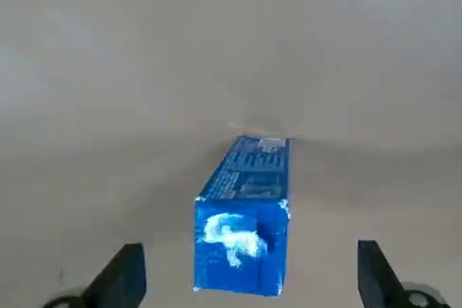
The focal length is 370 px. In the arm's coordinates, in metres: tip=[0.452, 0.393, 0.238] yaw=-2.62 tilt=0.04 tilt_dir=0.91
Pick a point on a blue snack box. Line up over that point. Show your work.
Blue snack box: pixel (244, 218)
Spot straight below the gripper: (265, 186)
Gap right in the picture ≈ -0.011 m
Gap up in the picture ≈ -0.012 m
Picture right, in the arm's axes = (cos(yaw), sin(yaw)) = (cos(-2.62), sin(-2.62)) = (-0.867, -0.498)
Picture up, in the arm's axes = (-sin(yaw), cos(yaw)) = (0.498, -0.867)
Move = gap right × picture right + gap up × picture up = -0.011 × (-0.867, -0.498) + (-0.012) × (0.498, -0.867) = (0.004, 0.016) m
Target = tip + move = (0.452, 0.393) + (0.004, 0.016) = (0.456, 0.409) m
Length of the move = √(0.004² + 0.016²) = 0.016 m
Lined up before moving (within 0.02 m)? 0.016 < 0.02, so yes
